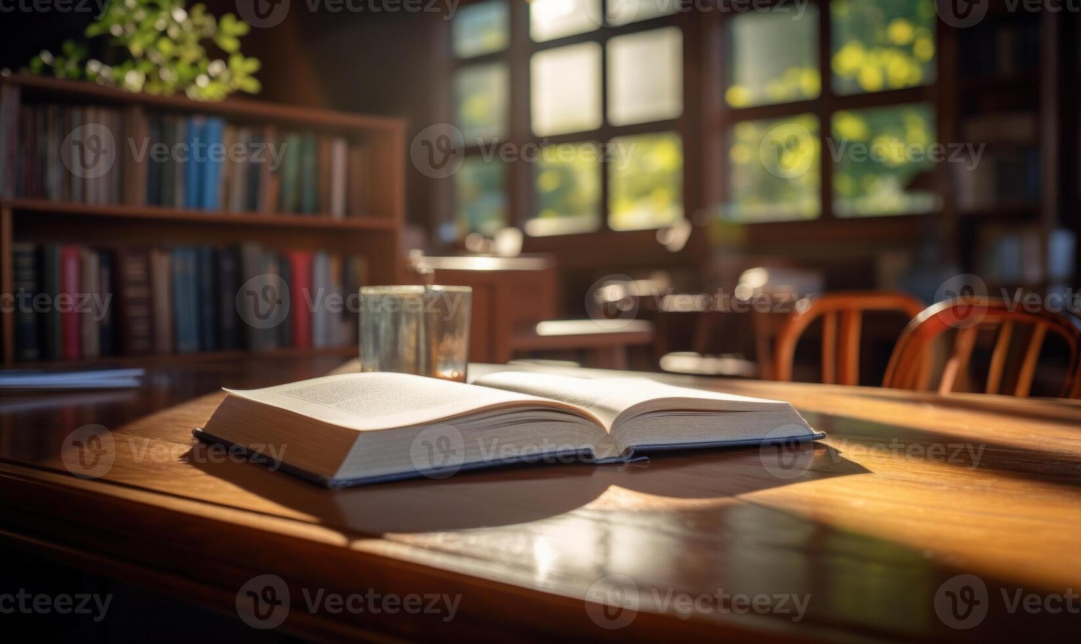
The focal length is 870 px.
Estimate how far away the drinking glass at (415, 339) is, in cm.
100.1
